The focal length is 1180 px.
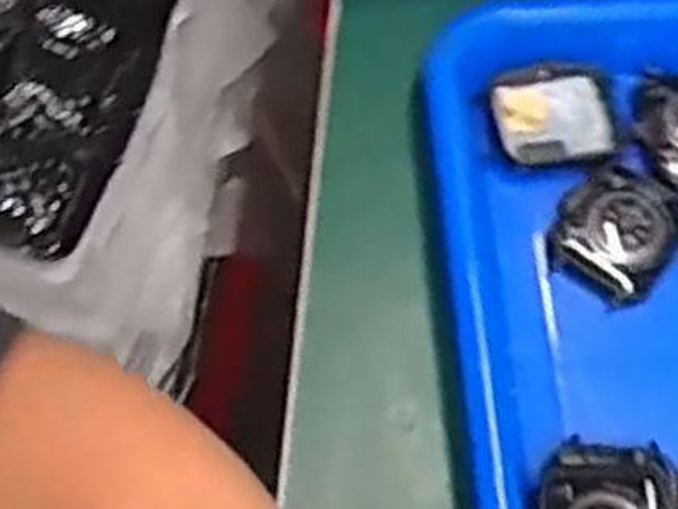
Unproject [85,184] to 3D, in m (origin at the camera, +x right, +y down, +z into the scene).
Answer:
(-0.111, -0.031, 0.509)

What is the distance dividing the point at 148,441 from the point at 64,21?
30.1 centimetres

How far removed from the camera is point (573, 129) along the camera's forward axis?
42.1 centimetres

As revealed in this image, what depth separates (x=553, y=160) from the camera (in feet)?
1.35

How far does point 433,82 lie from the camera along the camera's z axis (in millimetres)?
414

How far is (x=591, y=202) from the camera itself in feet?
1.33

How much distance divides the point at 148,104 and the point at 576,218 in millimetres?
225

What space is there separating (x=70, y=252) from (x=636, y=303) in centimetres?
23.6

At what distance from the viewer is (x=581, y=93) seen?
1.395 ft

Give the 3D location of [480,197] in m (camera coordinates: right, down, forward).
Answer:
(0.047, -0.020, 0.404)

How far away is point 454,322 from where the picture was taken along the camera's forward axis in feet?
1.28

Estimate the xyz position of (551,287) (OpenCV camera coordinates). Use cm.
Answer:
(6.9, 1.0, 39.6)

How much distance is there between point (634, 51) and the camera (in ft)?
1.41

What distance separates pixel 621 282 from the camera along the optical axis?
397 millimetres

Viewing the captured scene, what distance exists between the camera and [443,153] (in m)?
0.41

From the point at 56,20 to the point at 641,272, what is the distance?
0.948 ft
